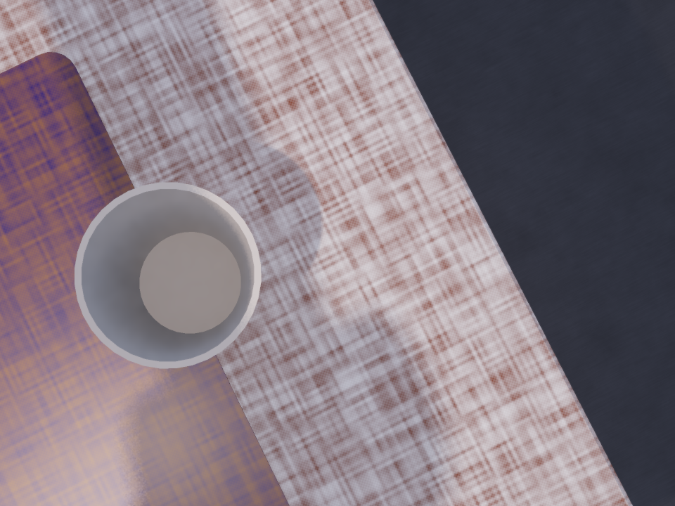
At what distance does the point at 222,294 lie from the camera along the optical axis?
63.5 centimetres

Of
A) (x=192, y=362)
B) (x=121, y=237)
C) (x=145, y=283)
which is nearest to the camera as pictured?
(x=192, y=362)

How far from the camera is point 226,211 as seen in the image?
0.554 metres

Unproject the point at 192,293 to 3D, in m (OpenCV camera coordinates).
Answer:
(-0.073, 0.020, 0.635)

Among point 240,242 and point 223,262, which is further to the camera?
point 223,262

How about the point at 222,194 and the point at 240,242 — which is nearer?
the point at 240,242

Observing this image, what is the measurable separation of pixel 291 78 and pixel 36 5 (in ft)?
0.451

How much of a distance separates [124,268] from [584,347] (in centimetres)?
101.8

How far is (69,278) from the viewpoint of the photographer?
0.640m

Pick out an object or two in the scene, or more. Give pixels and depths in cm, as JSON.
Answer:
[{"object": "cup", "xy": [167, 275], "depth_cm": 63.6}]

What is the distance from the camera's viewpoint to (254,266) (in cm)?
55.2

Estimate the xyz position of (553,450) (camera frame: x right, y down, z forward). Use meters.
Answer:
(0.109, 0.100, 0.636)

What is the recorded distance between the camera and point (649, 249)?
1545 millimetres

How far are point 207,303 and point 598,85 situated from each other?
3.373ft

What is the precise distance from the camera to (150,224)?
0.604 m

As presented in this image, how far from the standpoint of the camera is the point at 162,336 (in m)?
0.611

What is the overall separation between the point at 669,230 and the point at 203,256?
102.7 cm

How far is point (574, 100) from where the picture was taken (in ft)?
5.106
